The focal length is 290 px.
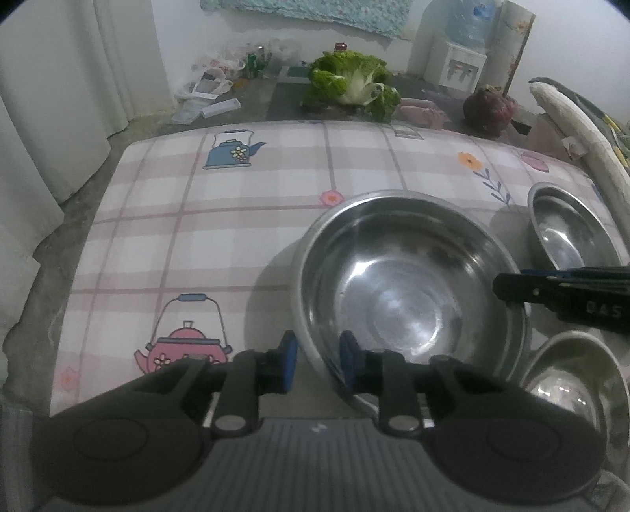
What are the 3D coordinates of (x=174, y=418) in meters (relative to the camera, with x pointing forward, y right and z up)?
(0.057, -0.034, -0.036)

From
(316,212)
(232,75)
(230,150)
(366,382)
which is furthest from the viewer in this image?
(232,75)

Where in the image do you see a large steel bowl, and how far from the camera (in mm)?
(410,284), 206 mm

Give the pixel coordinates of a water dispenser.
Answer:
[465, 59]

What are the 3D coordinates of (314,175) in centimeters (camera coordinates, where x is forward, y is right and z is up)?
(28.5, -0.4, 9.2)

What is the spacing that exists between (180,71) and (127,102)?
337 millimetres

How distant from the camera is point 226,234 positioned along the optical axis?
0.791 ft

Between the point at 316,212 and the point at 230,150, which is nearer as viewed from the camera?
the point at 316,212

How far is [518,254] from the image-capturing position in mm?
252

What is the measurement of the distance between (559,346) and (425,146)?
27.6 cm

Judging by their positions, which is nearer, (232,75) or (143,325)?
(143,325)

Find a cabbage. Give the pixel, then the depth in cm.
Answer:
(351, 85), 41.7 cm

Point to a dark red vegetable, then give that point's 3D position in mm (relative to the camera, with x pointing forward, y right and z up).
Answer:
[490,110], at (422, 323, 292)

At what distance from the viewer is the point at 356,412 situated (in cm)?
17.5

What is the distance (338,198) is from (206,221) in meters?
0.123

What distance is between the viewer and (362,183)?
28.4cm

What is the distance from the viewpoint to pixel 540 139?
1.889ft

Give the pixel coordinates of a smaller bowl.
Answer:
(571, 386)

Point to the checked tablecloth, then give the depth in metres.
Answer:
(221, 221), 0.249 metres

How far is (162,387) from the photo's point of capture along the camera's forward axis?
0.073 meters

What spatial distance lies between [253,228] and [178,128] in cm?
122.8

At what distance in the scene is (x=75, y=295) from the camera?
200 millimetres

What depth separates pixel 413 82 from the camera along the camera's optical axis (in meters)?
0.575
